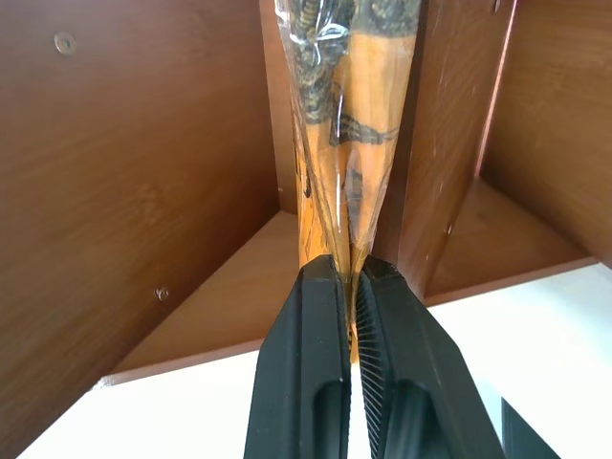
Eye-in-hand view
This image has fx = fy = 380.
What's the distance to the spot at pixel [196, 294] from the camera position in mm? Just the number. 255
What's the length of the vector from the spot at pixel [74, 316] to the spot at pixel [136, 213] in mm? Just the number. 57
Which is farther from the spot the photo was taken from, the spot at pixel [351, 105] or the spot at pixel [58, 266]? spot at pixel [58, 266]
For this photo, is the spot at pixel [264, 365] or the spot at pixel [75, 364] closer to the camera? spot at pixel [264, 365]
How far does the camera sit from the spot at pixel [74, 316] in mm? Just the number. 173
